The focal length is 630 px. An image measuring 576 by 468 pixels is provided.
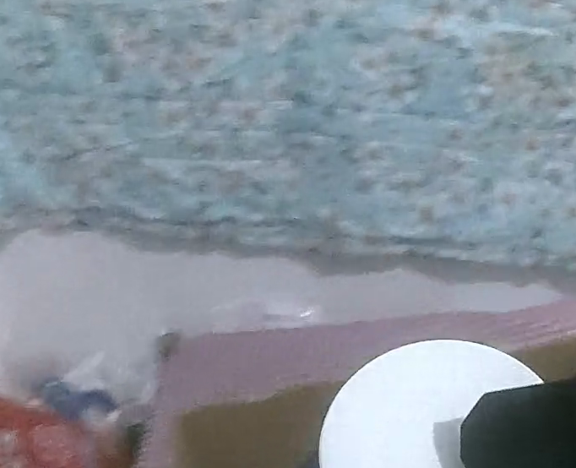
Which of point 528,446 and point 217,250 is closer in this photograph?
point 528,446

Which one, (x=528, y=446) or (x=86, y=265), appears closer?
(x=528, y=446)

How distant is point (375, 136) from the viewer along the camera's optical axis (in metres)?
0.982

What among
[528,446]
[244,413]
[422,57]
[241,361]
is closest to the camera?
[528,446]

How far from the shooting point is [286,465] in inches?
15.89

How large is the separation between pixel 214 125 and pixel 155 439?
583 millimetres

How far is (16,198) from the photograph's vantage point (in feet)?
3.411

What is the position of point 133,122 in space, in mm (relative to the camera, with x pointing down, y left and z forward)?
(-178, 250, 983)

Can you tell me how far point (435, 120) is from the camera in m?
0.968

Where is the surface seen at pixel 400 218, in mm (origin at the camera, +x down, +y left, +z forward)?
(-26, -184, 1037)

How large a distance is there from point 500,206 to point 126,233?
2.098 ft

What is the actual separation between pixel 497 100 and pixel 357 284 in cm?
39.8

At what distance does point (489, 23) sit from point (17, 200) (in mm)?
820

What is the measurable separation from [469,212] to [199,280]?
1.574ft

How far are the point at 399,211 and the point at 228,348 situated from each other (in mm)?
505

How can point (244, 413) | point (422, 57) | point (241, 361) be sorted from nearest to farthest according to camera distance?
point (244, 413) < point (241, 361) < point (422, 57)

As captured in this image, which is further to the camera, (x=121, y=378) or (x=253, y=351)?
(x=121, y=378)

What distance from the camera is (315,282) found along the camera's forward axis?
43.87 inches

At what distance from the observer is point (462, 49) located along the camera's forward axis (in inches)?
36.27

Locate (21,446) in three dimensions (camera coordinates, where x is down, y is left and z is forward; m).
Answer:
(0.277, 0.391, 0.810)

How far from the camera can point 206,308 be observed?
44.98 inches

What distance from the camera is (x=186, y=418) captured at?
14.97 inches

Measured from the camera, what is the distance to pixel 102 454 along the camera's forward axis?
3.020 feet
